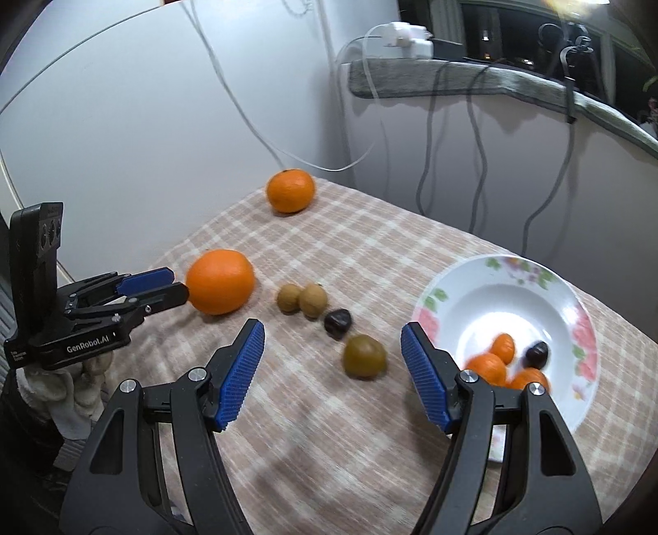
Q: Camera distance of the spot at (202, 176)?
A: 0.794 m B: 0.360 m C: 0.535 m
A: B
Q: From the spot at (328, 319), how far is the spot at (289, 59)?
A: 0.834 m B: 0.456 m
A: B
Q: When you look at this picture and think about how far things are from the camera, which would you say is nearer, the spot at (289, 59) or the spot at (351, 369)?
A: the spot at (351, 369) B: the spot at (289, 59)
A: A
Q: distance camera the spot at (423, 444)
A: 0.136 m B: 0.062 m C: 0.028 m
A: A
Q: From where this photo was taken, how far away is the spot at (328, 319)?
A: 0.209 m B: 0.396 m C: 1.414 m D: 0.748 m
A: A
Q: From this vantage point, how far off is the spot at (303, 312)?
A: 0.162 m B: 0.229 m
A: B
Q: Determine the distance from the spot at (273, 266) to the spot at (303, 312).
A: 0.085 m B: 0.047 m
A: A
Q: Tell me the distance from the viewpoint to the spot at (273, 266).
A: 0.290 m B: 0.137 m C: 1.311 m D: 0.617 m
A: A
